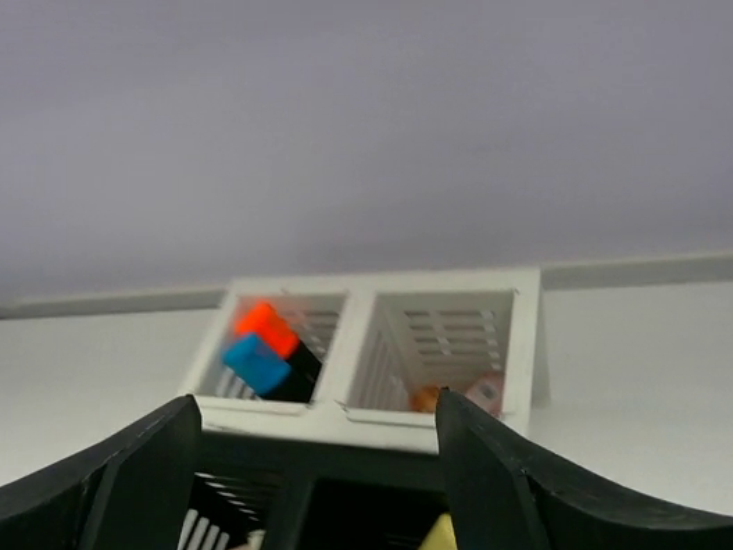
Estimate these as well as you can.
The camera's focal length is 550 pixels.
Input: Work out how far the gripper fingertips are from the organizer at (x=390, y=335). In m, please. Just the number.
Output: 0.176
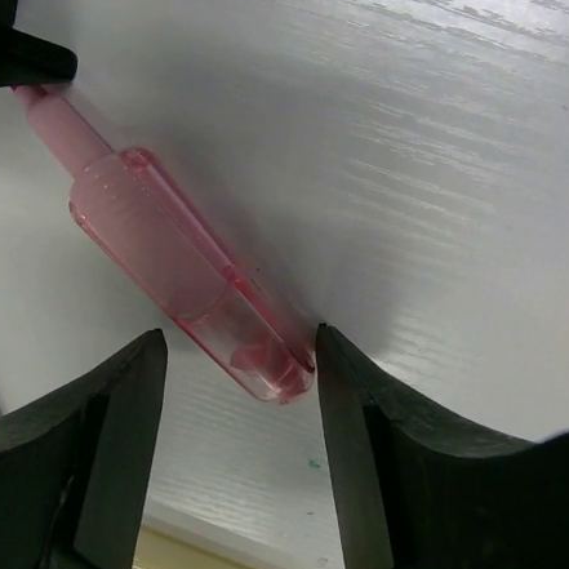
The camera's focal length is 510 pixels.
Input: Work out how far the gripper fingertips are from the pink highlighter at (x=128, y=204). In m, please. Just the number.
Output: 0.050
